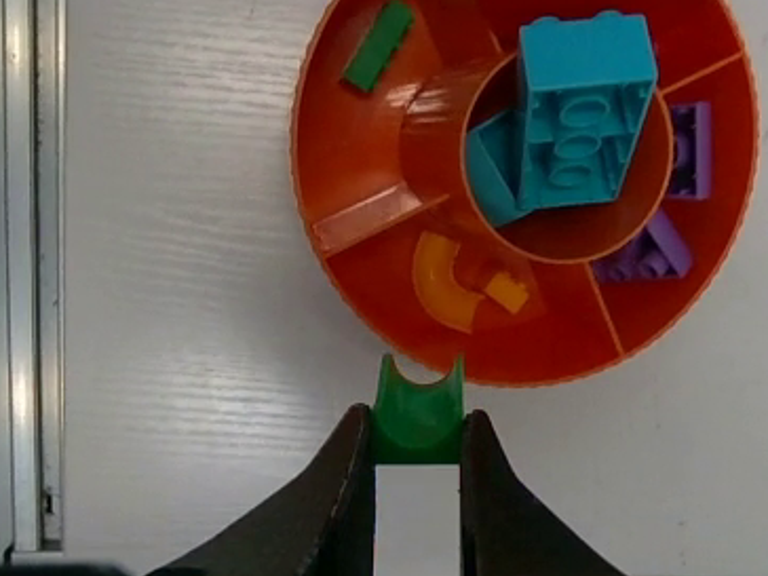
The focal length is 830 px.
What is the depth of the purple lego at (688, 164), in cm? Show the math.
True size ~ 3.1 cm
Edge pixels: (688, 104), (688, 199)
Size in pixels = 199 - 104 = 95 px
Depth = focal length * true size / size in pixels = 830 * 3.1 / 95 = 27.1 cm
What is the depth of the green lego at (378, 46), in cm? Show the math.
True size ~ 3.3 cm
Edge pixels: (354, 87), (404, 3)
Size in pixels = sqrt((404 - 354)**2 + (87 - 3)**2) = 98 px
Depth = focal length * true size / size in pixels = 830 * 3.3 / 98 = 27.9 cm
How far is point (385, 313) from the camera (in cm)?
26.6
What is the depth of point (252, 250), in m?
0.33
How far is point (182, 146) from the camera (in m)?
0.32
